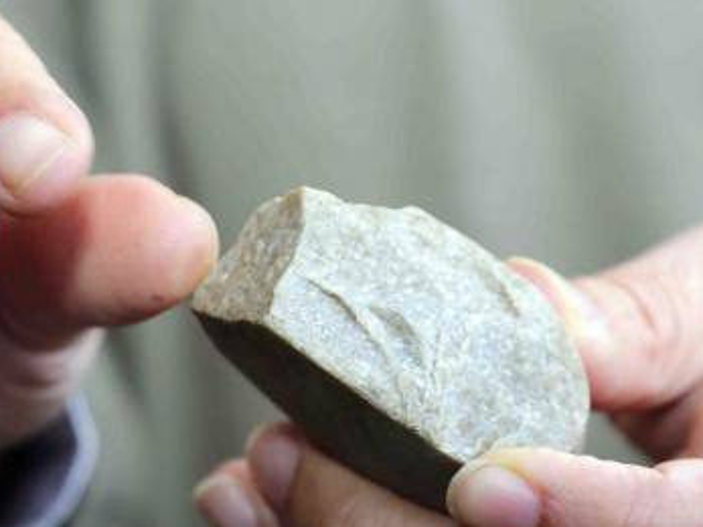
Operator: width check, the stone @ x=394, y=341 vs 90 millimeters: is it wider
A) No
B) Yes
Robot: A)
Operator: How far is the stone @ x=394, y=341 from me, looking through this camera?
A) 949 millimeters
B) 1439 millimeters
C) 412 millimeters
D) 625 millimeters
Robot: C)
